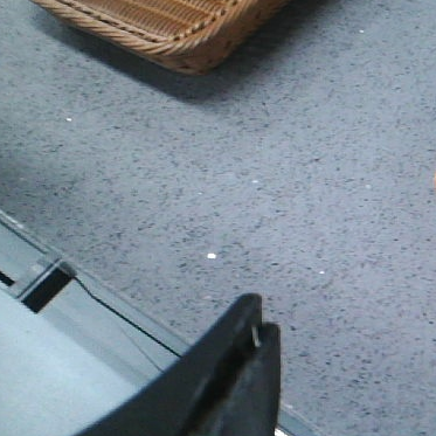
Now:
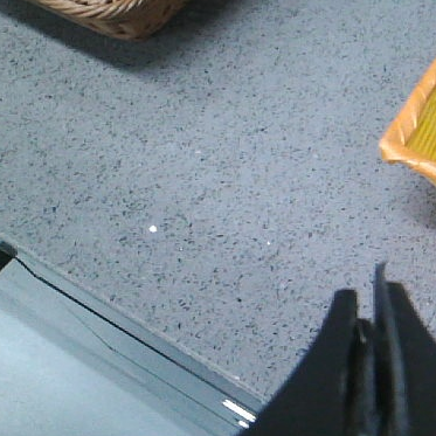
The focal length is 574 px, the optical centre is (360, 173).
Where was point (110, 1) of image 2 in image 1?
[177, 39]
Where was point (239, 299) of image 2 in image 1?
[292, 328]
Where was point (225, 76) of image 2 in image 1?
[281, 108]
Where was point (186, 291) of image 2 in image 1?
hidden
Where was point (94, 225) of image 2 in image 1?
[156, 250]
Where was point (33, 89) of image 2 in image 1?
[102, 120]
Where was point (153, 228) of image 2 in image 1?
[212, 255]
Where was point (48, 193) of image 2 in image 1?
[114, 220]
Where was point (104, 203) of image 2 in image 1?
[166, 230]
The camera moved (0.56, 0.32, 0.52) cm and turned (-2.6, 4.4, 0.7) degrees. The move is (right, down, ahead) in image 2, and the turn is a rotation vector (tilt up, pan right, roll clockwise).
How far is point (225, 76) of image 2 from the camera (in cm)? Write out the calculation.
Match in image 1: (281, 108)
Lens distortion: small
With the camera's turn undone = (281, 108) rotated by (2.6, -4.4, -0.7) degrees = (234, 82)
Parallax in x = 234 - 225 = 9 px, too small to triangulate
Depth by eye ~ 43.5 cm
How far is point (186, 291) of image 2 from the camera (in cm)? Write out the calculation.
Match in image 1: hidden, so can't triangulate
Depth by eye ~ 33.4 cm
